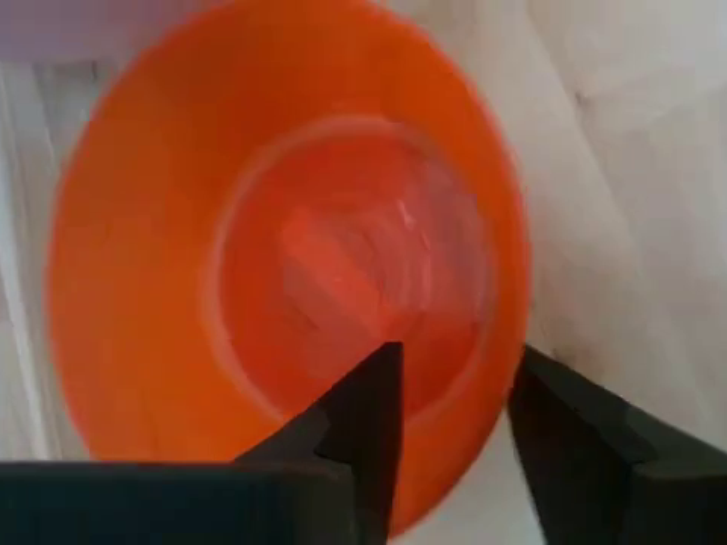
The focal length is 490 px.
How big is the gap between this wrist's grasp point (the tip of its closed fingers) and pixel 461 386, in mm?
18

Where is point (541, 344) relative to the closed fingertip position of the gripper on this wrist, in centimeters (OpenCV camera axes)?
(2.4, -0.2, 1.0)

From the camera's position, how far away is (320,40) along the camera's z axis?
115 mm

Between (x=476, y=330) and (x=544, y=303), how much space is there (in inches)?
0.72

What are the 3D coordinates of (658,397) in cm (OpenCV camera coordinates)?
(6.7, 2.9, 10.6)

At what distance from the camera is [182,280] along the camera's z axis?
146mm

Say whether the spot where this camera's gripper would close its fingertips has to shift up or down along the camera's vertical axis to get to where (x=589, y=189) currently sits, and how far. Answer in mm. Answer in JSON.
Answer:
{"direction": "up", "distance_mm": 39}

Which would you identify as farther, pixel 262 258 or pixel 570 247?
pixel 262 258

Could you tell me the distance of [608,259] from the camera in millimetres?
112

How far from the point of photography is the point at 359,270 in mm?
137

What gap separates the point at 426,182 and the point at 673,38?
0.067 meters

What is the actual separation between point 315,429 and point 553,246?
8.0cm

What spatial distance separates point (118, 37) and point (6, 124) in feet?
0.396

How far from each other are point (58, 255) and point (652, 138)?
0.143 metres

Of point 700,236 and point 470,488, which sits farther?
point 470,488

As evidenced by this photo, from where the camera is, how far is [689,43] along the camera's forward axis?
10.7 centimetres

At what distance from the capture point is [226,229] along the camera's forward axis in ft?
0.493

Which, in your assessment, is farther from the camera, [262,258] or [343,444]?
[262,258]

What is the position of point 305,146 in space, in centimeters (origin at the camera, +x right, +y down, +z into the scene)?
(-1.6, -3.6, 14.2)

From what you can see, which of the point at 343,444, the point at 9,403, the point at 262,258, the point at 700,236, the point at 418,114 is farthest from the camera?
the point at 9,403

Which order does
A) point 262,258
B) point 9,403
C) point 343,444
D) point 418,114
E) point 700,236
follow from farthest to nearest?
point 9,403
point 262,258
point 418,114
point 700,236
point 343,444

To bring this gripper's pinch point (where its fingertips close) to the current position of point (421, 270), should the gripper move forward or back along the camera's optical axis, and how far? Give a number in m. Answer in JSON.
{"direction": "forward", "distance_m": 0.022}

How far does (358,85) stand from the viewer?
12.5 centimetres

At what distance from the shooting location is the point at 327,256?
5.57 inches

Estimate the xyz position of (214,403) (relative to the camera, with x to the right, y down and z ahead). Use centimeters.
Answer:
(-4.1, 3.6, 13.8)

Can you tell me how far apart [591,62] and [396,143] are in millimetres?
53

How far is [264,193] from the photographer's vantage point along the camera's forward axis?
14.7 centimetres
